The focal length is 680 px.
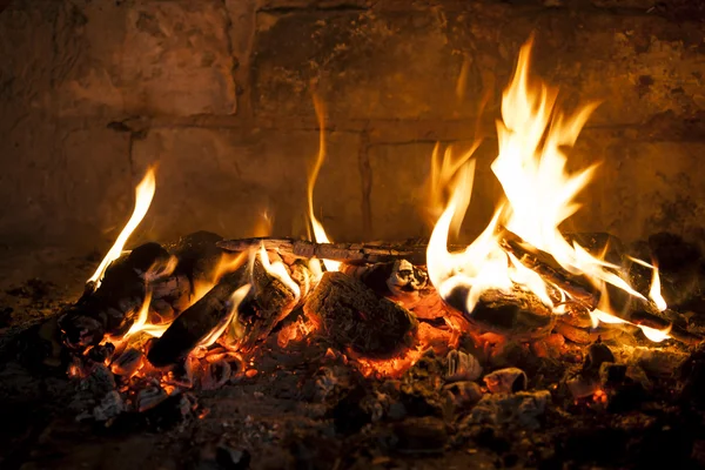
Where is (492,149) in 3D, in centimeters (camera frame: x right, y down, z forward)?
(72, -43, 346)

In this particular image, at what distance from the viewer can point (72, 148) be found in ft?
11.6

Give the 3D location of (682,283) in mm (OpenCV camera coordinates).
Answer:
(1548, 229, 3195)

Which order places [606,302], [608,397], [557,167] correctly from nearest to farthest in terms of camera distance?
1. [608,397]
2. [606,302]
3. [557,167]

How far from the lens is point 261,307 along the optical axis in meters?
2.68

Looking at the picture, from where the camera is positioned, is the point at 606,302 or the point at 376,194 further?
the point at 376,194

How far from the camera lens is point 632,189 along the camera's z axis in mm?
3508

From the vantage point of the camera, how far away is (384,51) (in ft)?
11.0

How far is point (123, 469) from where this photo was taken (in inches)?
77.7

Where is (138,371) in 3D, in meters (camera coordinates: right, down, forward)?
(-0.80, 0.51, 2.54)

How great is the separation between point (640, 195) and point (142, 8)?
269 centimetres

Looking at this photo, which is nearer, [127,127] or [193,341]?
[193,341]

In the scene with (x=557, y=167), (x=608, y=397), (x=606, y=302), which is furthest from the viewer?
(x=557, y=167)

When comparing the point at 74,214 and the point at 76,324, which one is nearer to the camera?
the point at 76,324

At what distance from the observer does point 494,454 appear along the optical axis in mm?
2008

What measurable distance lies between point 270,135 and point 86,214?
1078 mm

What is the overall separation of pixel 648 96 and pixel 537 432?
203 centimetres

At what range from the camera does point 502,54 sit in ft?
11.0

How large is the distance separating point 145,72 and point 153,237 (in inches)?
33.8

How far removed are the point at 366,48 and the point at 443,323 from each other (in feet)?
4.68

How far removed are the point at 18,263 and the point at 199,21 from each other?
1.56 m

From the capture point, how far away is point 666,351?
2541 millimetres

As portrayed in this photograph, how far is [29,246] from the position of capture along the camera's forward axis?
3641 mm
